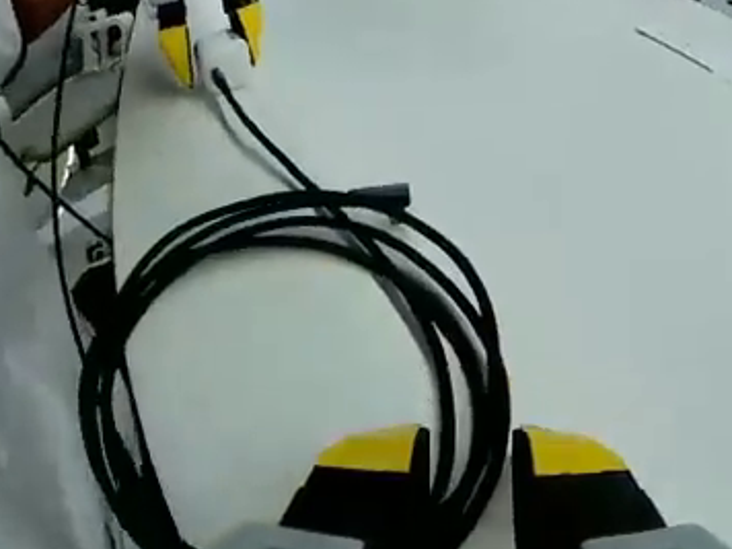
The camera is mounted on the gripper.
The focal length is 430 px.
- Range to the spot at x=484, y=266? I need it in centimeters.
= 17.4
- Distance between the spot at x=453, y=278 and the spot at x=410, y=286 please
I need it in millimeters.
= 19
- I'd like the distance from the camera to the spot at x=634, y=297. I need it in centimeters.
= 15.7
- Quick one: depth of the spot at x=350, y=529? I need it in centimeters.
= 7.0
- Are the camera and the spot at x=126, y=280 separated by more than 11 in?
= no
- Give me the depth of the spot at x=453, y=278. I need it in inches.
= 6.7
